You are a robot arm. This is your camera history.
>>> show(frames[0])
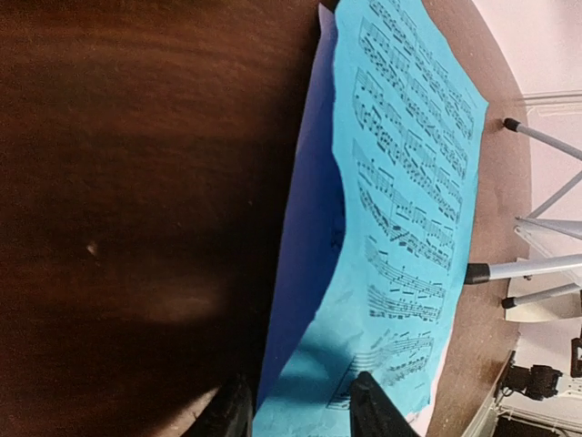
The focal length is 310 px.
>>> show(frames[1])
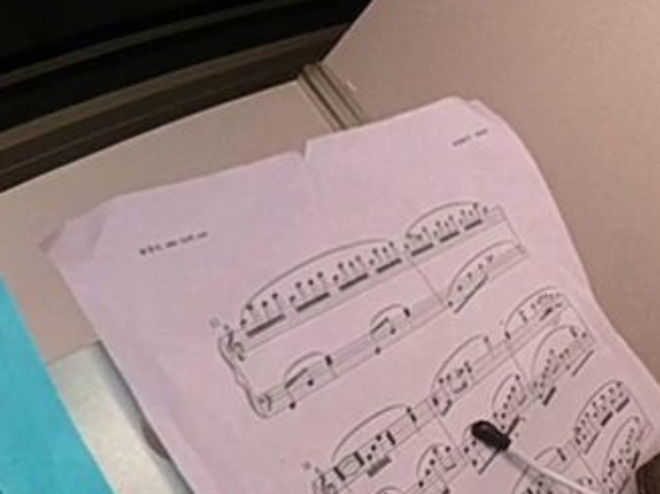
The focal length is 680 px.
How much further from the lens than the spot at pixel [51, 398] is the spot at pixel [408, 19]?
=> approx. 59.4 centimeters
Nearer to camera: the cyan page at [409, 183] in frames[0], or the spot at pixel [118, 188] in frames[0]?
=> the spot at pixel [118, 188] in frames[0]
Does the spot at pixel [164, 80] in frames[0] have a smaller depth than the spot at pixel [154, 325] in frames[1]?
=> yes
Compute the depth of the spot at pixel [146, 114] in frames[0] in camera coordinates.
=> approx. 7.6 centimeters
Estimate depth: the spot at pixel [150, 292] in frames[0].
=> approx. 8.0 centimeters
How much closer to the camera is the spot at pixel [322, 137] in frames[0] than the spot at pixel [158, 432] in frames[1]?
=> 3.6 centimeters
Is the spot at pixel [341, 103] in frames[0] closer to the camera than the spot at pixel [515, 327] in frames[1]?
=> yes
